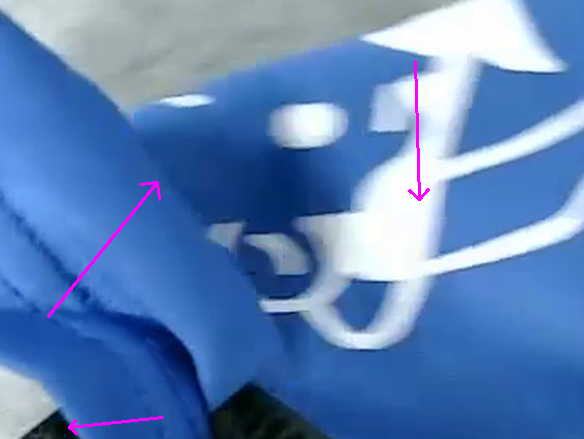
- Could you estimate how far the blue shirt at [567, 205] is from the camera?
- about 5.8 inches
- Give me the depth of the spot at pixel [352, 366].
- about 5.8 inches
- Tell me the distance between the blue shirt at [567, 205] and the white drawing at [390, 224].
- about 1.3 inches
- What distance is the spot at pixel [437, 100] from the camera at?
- about 5.7 inches
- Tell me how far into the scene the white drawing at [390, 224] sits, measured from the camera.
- about 5.7 inches
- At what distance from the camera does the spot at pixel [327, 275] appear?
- about 5.7 inches
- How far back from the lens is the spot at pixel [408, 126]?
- about 5.7 inches
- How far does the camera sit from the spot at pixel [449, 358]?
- about 5.8 inches
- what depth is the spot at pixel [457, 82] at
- about 5.7 inches
